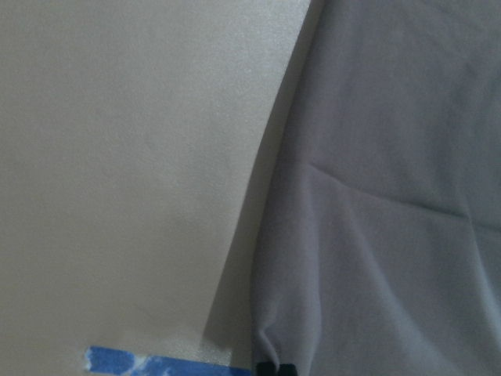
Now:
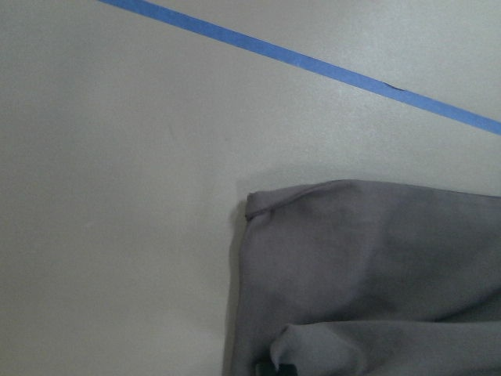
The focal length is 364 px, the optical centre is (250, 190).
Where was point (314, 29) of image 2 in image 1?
out of view
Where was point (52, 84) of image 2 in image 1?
out of view
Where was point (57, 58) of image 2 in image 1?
out of view
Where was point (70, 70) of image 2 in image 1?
out of view
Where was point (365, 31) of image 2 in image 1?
out of view
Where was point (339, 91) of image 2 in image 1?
out of view
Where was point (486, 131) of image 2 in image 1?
out of view
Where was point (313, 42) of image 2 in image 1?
out of view
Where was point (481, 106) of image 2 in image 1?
out of view
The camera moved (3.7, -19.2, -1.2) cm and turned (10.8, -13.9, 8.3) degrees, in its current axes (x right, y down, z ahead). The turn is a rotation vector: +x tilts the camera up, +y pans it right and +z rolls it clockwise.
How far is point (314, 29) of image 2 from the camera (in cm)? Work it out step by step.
In image 1: out of view, so can't triangulate
Depth ≈ 24.9 cm
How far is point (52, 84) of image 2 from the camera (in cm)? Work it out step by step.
In image 1: out of view, so can't triangulate
Depth ≈ 20.9 cm
